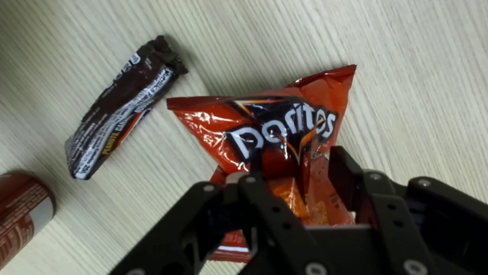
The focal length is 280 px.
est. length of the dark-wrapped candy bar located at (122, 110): 11.6 centimeters
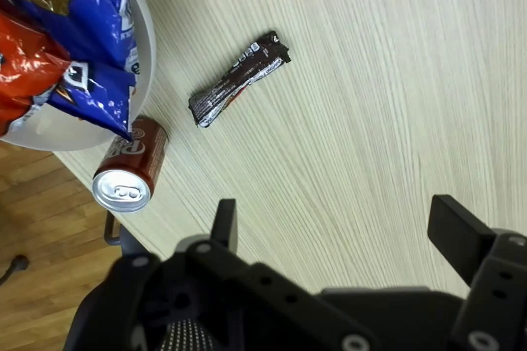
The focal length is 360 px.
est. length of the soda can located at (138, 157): 11.2 centimeters
